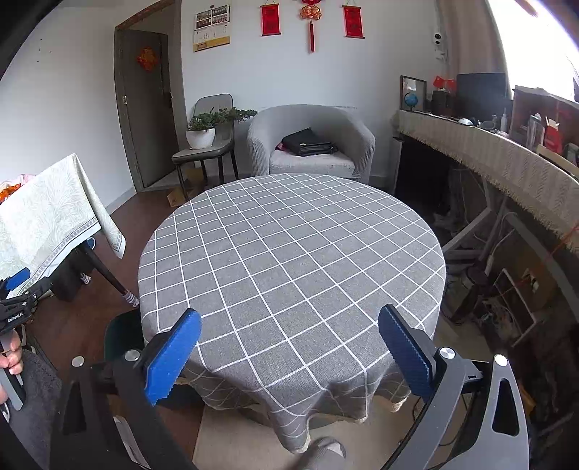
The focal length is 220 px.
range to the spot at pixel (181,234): 0.34 m
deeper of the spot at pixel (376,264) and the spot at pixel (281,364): the spot at pixel (376,264)
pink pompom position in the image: pink pompom not found
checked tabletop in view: yes
